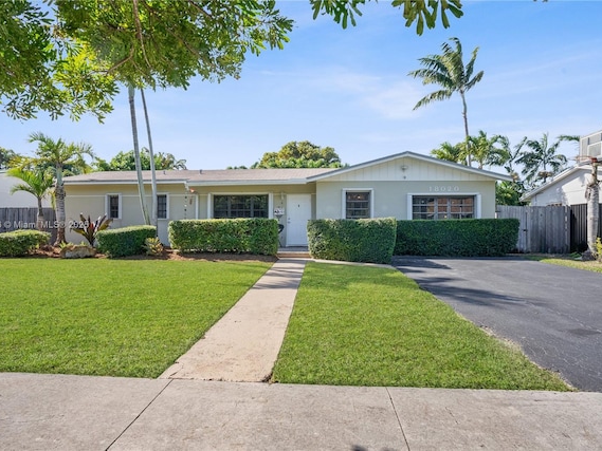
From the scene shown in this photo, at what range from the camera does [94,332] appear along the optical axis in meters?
4.34

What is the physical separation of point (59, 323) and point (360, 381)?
393 centimetres

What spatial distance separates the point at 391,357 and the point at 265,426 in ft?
5.41

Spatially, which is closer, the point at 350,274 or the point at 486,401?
the point at 486,401

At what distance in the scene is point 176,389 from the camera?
9.99 ft

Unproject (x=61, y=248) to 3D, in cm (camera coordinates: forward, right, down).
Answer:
(1268, -847, 83)

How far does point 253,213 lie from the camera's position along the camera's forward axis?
16622 millimetres

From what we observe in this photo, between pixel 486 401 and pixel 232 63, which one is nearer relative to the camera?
pixel 486 401

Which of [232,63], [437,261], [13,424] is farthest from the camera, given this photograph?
[437,261]

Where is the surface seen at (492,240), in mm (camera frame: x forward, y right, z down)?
(14024, 7267, 568)

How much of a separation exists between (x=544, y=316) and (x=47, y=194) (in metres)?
20.8

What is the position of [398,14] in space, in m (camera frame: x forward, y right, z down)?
(2.41, 0.64, -1.39)

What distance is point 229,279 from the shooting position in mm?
8156

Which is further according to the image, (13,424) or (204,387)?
(204,387)

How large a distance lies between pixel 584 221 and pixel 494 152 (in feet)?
38.7

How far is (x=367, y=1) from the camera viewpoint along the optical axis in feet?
7.88

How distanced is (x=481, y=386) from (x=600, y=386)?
111 cm

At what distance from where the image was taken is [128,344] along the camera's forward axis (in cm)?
395

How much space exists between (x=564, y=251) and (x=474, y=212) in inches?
158

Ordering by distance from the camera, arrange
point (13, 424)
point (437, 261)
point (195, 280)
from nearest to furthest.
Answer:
point (13, 424)
point (195, 280)
point (437, 261)

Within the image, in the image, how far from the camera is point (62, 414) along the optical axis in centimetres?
263

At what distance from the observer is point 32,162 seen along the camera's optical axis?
45.7 ft

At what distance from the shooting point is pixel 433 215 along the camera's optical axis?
15064mm
